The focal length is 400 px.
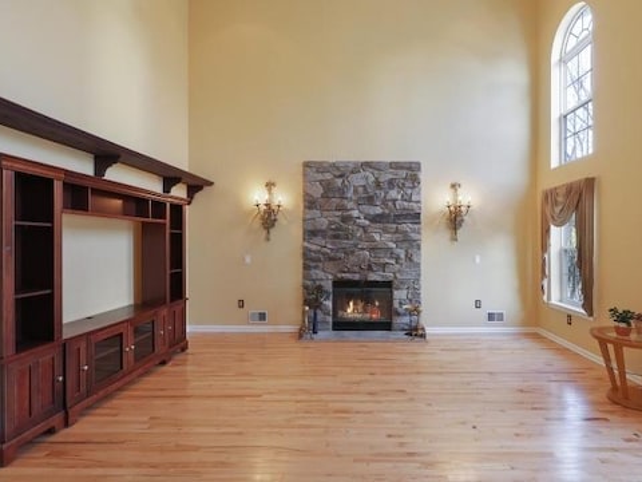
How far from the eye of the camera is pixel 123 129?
4.63 m

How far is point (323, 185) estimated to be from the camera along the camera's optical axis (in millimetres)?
6134

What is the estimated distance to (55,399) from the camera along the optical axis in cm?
306

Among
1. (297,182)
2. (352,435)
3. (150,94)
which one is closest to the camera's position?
(352,435)

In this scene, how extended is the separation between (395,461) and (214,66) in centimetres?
586

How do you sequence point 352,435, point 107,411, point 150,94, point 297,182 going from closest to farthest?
point 352,435 < point 107,411 < point 150,94 < point 297,182

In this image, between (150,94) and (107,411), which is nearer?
(107,411)

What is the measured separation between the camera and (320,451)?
2.69 meters

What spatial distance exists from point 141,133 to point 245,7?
273cm

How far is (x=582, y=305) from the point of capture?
4.55m

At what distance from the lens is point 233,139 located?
625cm

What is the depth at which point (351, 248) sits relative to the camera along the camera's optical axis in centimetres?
609

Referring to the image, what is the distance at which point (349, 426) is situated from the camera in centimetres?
303

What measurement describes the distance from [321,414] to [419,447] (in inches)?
34.6

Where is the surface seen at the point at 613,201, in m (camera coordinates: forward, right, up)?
(4.08, 3.14, 0.42)

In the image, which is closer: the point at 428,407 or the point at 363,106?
the point at 428,407

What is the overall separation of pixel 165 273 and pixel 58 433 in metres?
2.04

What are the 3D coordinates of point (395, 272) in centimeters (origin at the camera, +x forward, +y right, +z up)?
(602, 114, -48)

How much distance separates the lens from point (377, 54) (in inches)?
238

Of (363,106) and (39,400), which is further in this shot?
(363,106)

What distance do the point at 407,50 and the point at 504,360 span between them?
461cm

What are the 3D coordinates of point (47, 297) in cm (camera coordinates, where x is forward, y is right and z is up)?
(307, -196, -41)

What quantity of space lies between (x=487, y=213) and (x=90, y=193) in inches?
200
